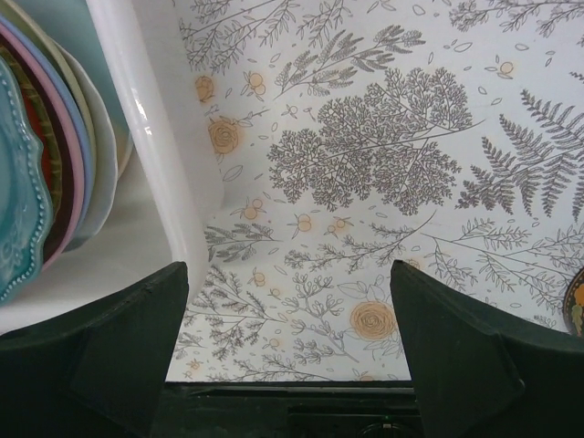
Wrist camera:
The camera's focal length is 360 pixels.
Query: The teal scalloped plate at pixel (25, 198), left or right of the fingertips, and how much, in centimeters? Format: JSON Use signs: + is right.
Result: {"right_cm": -14.8}
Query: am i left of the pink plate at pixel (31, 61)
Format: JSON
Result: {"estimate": false}
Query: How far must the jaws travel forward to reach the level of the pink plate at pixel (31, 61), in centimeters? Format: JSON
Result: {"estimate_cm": 11.5}
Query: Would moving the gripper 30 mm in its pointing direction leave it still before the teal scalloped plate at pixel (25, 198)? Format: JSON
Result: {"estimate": true}
